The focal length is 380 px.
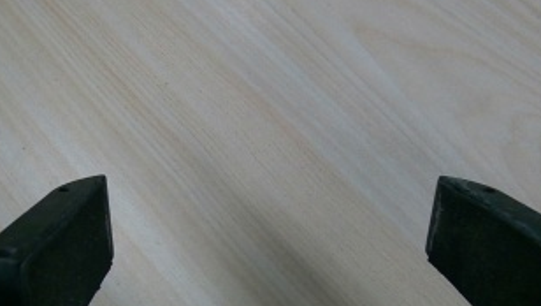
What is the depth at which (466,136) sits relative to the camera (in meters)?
0.161

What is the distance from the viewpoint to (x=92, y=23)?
17.5 centimetres

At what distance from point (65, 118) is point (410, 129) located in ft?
0.486

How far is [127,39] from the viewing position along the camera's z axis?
0.173 meters

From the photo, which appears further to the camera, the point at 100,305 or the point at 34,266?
the point at 100,305

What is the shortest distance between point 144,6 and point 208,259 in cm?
12.0

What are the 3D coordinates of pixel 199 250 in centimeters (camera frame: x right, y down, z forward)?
(-2.9, 3.9, 14.9)

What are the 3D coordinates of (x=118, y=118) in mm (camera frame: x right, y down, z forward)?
(-67, -15, 163)

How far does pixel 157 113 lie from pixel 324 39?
0.262ft

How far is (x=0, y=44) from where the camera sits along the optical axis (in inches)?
6.81

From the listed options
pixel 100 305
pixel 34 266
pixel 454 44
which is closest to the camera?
pixel 34 266

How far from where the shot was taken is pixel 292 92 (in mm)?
166

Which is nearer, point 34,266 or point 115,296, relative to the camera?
point 34,266

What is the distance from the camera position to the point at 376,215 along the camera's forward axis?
0.502 ft

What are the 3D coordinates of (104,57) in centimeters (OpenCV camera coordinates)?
(-7.6, -4.4, 17.1)

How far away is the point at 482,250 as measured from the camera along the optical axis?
82 millimetres

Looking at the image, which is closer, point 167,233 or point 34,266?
point 34,266

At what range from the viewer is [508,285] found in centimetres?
7.5

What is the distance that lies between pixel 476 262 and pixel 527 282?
0.042ft

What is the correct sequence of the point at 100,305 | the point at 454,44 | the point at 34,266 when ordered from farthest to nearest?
the point at 454,44 → the point at 100,305 → the point at 34,266

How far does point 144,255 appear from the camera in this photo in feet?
0.487
